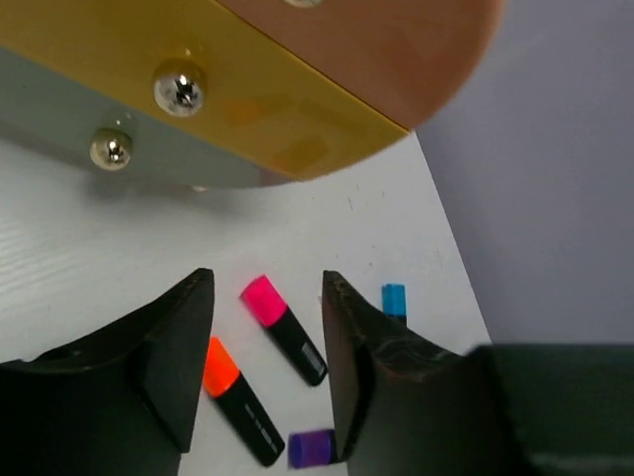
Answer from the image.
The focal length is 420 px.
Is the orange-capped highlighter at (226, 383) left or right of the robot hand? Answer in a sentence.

From the hand's current position, the orange-capped highlighter at (226, 383) is to the left.

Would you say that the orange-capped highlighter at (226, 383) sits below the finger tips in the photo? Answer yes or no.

Yes.

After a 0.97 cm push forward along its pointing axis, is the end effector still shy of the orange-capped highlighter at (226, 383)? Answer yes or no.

yes

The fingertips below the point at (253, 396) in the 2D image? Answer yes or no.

No.

